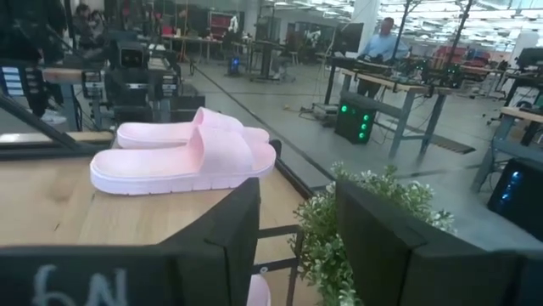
Along the gripper's pointing direction, the potted plant lies ahead of the fingertips by 12.5 cm.
Along the gripper's pointing direction, the soft light pink slide at x=219, y=160 lies ahead of the fingertips by 24.1 cm.
The lateral move that lines the hand up with the potted plant is 4.5 cm to the right.
With the gripper as reference, the soft light pink slide at x=219, y=160 sits to the left.
